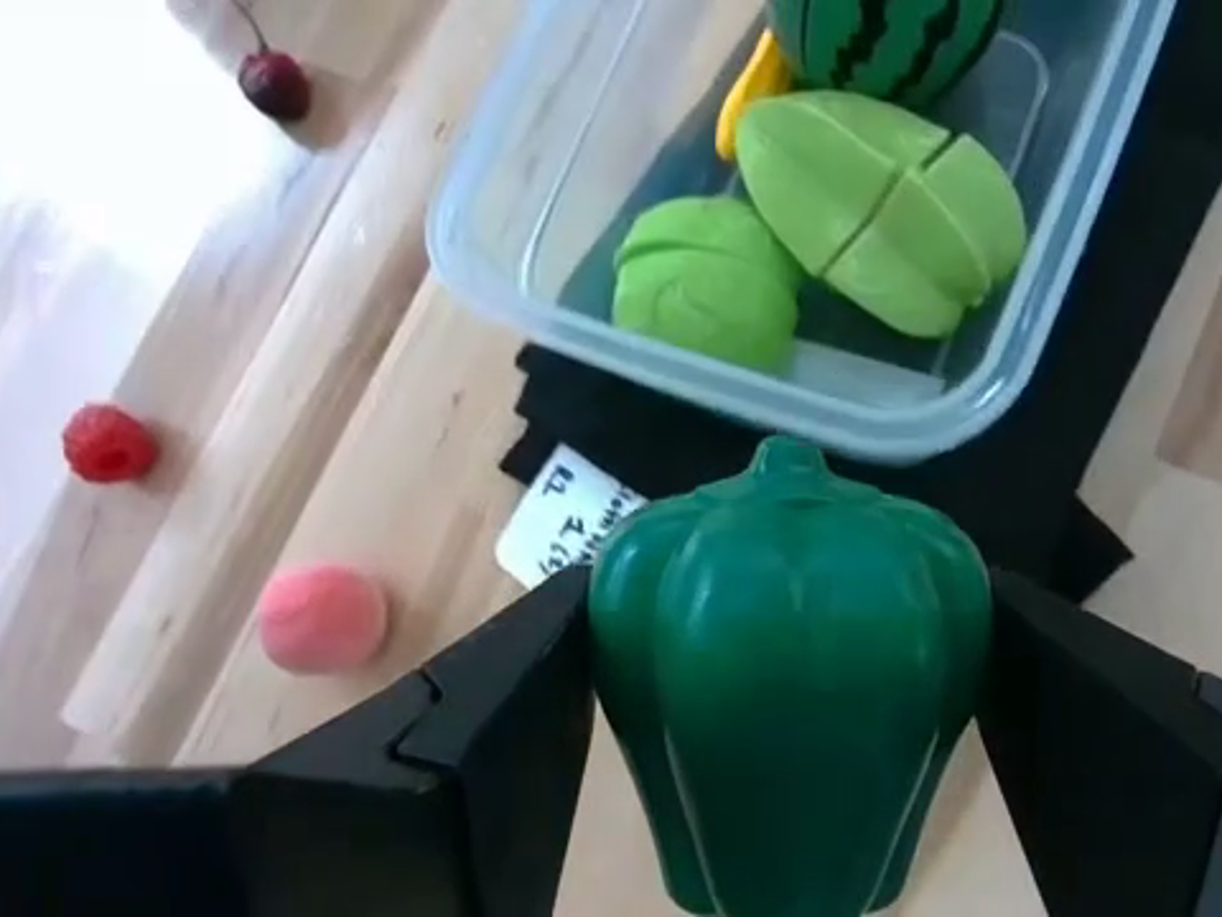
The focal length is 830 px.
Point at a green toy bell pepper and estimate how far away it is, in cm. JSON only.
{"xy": [777, 666], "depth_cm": 8.2}
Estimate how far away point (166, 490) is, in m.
0.27
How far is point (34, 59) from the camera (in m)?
0.32
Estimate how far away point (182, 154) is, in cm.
29.6
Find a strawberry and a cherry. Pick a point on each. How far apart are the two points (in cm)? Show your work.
Strawberry: at (110, 444), depth ≈ 25.3 cm
Cherry: at (276, 82), depth ≈ 27.7 cm
Offset in the image plane ≈ 12.9 cm
Depth offset = 27.7 − 25.3 = 2.4 cm
Total distance = √(offset in the image plane² + depth offset²) = √(12.9² + 2.4²) = 13.1 cm
